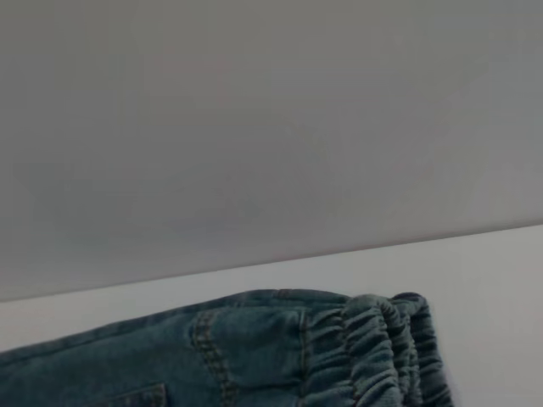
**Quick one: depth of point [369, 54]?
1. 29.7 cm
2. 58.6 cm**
1

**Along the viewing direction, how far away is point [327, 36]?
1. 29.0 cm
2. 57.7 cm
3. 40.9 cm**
1

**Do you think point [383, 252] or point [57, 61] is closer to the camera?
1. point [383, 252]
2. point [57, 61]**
2

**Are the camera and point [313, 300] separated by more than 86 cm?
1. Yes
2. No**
2

